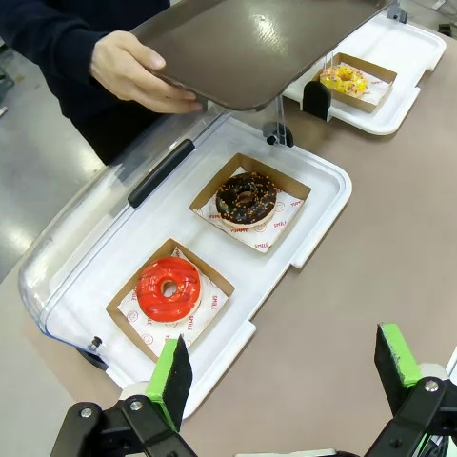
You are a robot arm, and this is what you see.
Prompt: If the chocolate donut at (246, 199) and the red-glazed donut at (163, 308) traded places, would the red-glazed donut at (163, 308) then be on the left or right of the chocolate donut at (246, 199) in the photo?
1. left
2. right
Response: 2

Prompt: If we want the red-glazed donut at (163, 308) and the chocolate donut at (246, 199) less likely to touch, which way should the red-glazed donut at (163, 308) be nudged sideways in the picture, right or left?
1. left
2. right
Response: 1

